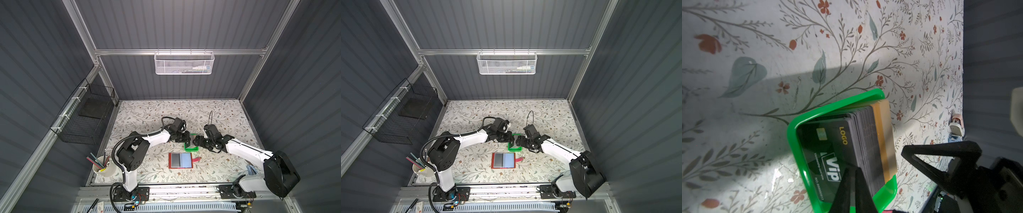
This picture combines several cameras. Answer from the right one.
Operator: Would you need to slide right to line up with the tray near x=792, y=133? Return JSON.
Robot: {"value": false}
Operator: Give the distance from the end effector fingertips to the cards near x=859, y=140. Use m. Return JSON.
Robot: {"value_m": 0.026}
